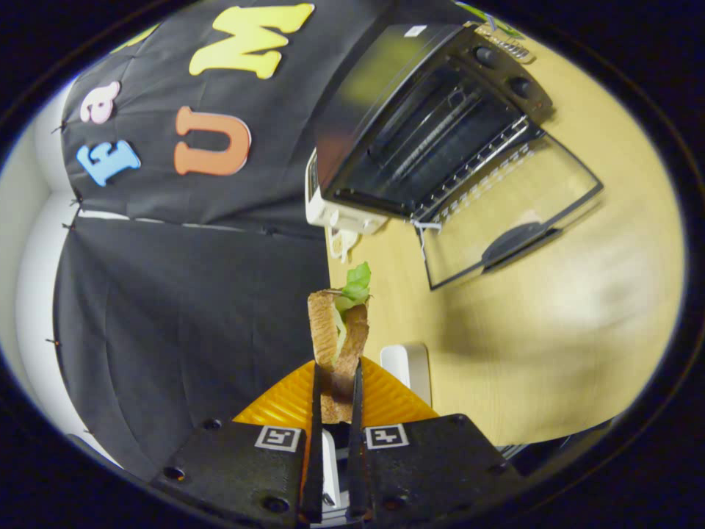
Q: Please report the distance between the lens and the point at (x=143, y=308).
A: Somewhere near 25.7 inches.
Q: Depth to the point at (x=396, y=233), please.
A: 18.8 inches, roughly.
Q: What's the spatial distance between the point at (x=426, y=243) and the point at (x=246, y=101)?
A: About 26.4 inches, straight-line.
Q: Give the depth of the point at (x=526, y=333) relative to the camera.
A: Depth: 8.0 inches.
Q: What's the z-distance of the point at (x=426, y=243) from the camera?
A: Approximately 15.2 inches.
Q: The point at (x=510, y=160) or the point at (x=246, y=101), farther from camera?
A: The point at (x=246, y=101), I'd say.
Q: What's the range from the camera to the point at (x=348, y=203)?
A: That's 12.4 inches.
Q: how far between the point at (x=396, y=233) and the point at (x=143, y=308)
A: approx 38.6 inches
